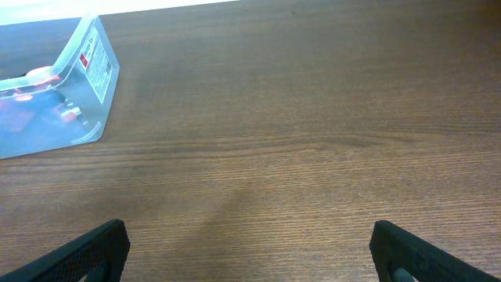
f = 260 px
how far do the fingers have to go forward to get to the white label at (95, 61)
It's 23.7 centimetres.

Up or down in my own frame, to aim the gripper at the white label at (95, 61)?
Move the gripper up.

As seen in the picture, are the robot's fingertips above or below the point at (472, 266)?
The robot's fingertips appear above the point at (472, 266) in the picture.

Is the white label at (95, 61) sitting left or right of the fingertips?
Left, that's it.

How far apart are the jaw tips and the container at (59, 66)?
Distance is 24.4 centimetres.

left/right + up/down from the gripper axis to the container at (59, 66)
Shift 17.5 centimetres left and 3.6 centimetres up.

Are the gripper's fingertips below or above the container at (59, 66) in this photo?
The gripper's fingertips appear below the container at (59, 66) in the photo.

